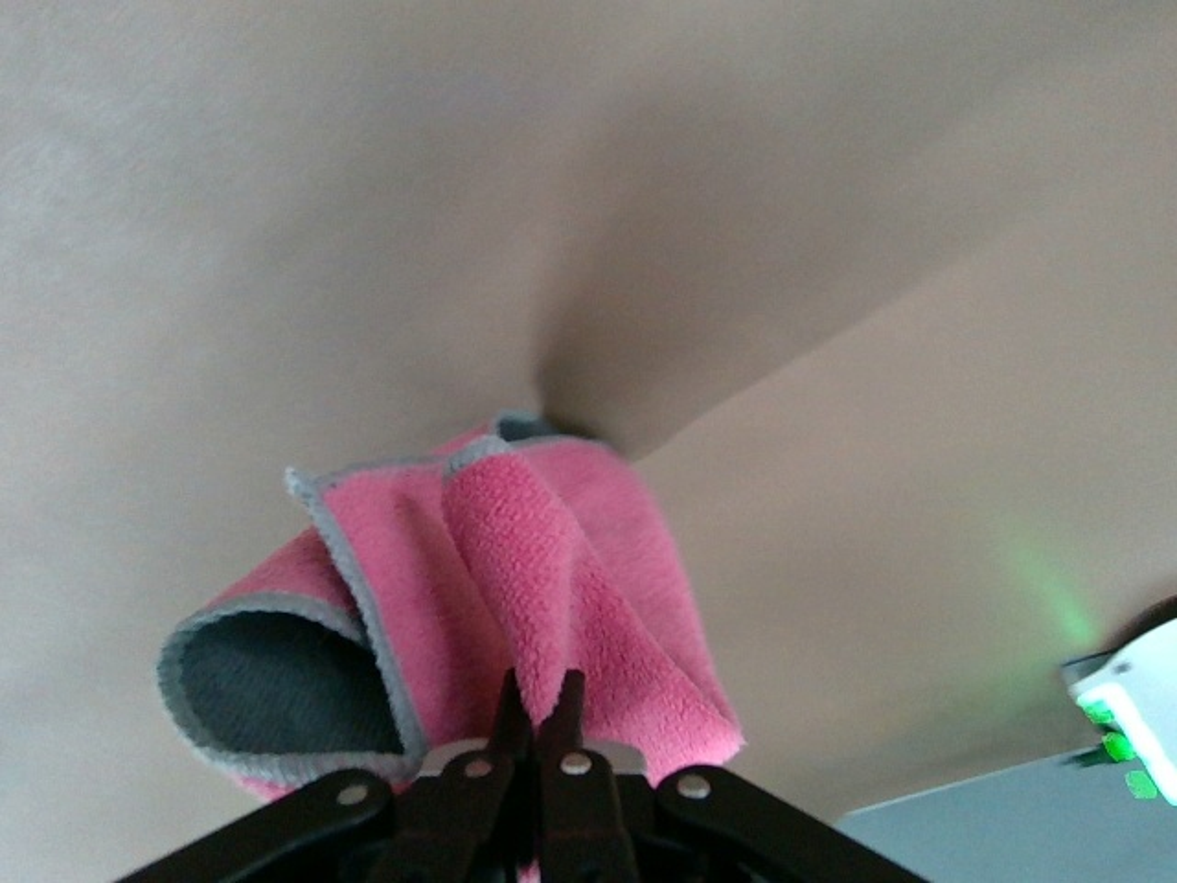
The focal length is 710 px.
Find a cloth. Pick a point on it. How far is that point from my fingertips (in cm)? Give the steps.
Where the fingertips would meet: pixel (546, 703), depth: about 16.4 cm
Cloth: pixel (517, 550), depth: about 15.0 cm
Forward = object depth - fingertip depth = 15.0 - 16.4 = -1.4 cm
Right of the fingertips: about -0.5 cm
Down from the fingertips: about -3.7 cm
Distance = sqrt(forward^2 + right^2 + down^2) = sqrt((-1.4)^2 + (-0.5)^2 + (-3.7)^2) = 4.0 cm
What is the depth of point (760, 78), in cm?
21.6
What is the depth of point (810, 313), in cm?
27.8
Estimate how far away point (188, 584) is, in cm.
38.6
